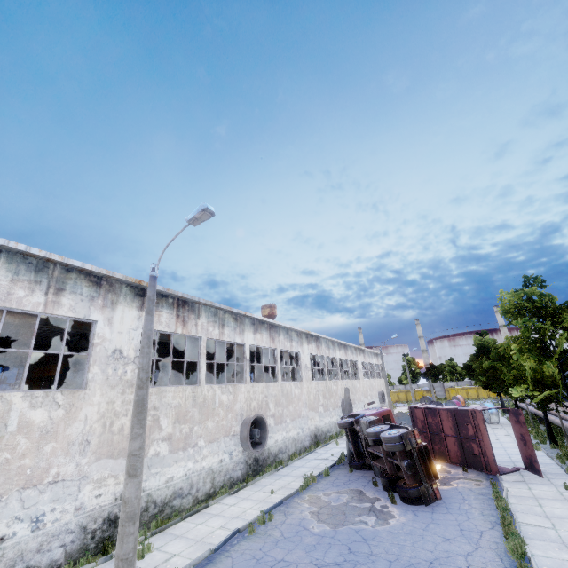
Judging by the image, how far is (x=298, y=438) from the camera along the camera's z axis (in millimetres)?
22641

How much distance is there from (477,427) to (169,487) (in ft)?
52.5

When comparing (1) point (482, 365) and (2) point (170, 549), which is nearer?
(2) point (170, 549)

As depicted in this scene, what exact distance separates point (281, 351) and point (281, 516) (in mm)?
17590

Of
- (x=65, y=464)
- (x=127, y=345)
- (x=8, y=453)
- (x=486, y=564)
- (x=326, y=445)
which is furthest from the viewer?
(x=326, y=445)

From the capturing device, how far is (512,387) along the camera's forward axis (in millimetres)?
20844

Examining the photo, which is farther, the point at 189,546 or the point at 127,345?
the point at 127,345

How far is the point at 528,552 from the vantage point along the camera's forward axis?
8031 millimetres

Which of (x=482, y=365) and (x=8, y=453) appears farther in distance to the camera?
(x=482, y=365)

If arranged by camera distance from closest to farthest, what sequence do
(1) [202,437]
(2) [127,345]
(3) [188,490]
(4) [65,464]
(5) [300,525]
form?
1. (4) [65,464]
2. (5) [300,525]
3. (2) [127,345]
4. (3) [188,490]
5. (1) [202,437]

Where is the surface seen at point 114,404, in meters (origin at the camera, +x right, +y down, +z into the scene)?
(-6.79, 4.81, 11.35)

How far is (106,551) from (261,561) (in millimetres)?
5358

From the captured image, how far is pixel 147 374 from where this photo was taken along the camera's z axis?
8.01 metres

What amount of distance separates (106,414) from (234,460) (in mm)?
8267

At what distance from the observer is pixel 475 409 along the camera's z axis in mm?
15719

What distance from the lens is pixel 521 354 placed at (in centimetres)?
1561

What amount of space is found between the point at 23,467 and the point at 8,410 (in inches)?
70.9

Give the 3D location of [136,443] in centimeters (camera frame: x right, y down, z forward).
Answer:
(-381, 411, 732)

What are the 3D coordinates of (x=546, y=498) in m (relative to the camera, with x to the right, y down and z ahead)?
(10.78, 8.81, 11.67)

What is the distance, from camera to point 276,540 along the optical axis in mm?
9930

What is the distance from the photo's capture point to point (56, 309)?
10.4 metres

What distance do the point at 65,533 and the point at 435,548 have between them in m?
11.7

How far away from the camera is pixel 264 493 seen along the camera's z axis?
14422mm
